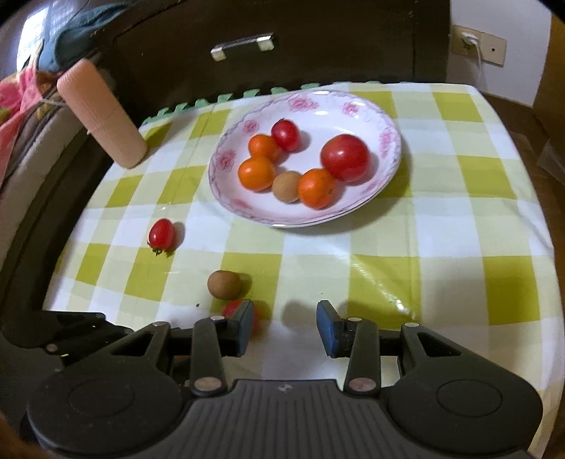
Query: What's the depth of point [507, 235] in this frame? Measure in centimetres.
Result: 17 cm, roughly.
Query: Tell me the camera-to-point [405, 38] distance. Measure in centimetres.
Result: 23 cm.
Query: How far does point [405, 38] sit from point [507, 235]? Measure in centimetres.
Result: About 26 cm, straight-line.
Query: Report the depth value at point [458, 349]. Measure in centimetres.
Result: Point [458, 349] sits about 6 cm away.
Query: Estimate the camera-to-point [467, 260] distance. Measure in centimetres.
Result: 17 cm.
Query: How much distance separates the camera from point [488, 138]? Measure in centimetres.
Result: I'd say 21 cm.
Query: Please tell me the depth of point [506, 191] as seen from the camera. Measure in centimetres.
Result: Somewhere near 18 cm.
